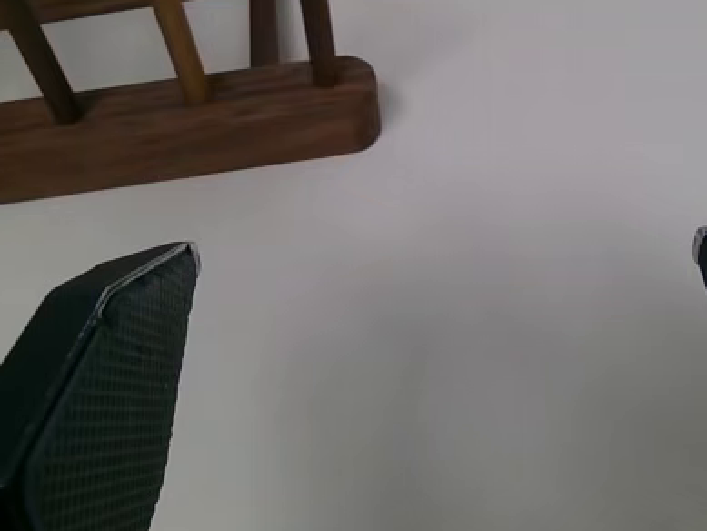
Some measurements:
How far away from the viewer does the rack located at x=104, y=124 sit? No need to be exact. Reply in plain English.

It's roughly 21 centimetres from the lens.

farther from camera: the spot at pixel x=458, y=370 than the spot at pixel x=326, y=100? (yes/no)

No.

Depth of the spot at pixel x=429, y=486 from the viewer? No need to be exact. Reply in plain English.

It's about 15 centimetres away.

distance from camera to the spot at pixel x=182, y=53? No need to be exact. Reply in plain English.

Somewhere near 19 centimetres.

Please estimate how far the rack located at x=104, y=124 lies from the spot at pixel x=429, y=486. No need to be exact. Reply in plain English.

Best guess: 14 centimetres.

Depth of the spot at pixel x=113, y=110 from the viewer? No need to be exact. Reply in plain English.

I'd estimate 21 centimetres.

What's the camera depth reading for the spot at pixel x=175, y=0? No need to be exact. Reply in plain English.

18 centimetres.

